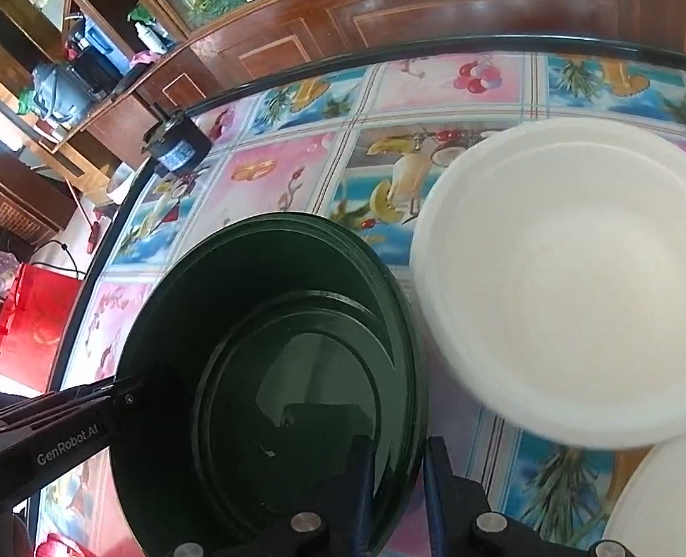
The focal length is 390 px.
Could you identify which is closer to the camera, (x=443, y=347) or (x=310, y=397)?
(x=443, y=347)

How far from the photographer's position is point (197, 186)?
0.373 meters

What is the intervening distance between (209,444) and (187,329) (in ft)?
0.222

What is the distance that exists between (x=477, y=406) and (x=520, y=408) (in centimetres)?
5.4

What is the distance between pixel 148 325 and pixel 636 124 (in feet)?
1.095

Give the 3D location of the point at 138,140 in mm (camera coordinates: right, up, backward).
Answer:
(-808, 566, -1317)

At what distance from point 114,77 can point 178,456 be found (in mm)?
1567

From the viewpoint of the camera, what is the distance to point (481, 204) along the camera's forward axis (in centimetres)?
16.4

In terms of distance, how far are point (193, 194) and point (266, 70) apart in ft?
3.176

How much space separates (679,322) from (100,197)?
2.464 meters

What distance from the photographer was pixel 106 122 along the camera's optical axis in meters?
1.224

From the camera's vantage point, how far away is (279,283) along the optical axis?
0.209 metres

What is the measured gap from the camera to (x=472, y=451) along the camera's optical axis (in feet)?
0.503

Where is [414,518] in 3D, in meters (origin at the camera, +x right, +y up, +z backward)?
(0.030, -0.107, -0.148)

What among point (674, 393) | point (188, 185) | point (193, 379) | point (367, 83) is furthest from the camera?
point (188, 185)

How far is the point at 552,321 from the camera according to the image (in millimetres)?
157

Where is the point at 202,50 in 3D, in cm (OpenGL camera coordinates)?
(-48.0, 76.4, -106.7)

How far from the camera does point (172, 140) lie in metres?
0.368

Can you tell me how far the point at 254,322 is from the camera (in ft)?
0.729

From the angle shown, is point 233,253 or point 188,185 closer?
point 233,253

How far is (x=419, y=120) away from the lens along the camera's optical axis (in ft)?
0.903

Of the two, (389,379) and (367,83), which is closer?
(389,379)

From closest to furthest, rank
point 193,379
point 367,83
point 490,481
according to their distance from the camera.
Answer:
point 490,481 < point 193,379 < point 367,83
